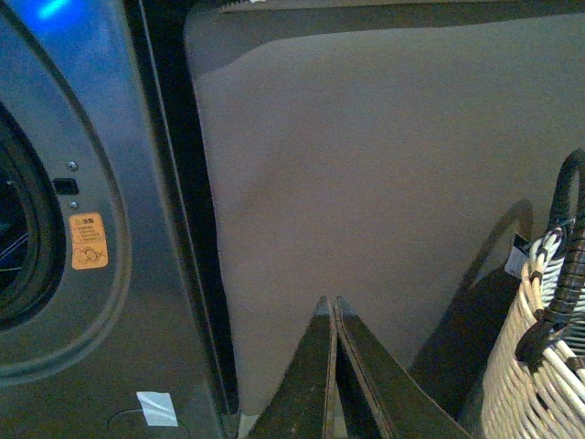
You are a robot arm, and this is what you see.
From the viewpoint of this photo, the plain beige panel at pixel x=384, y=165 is 312 millimetres away.
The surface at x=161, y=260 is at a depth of 353 millimetres.
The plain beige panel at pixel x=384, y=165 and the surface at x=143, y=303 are 279 millimetres apart.
